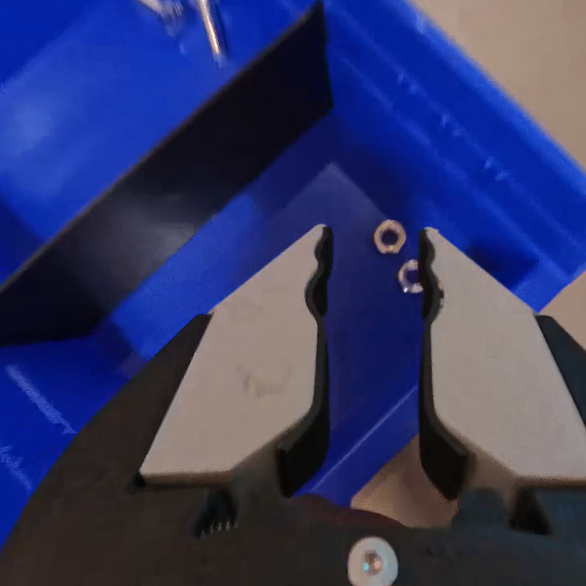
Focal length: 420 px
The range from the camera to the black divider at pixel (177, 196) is 0.20 m.
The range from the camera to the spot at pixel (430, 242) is 0.12 m.
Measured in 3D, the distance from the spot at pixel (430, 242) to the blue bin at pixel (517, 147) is 0.05 m.
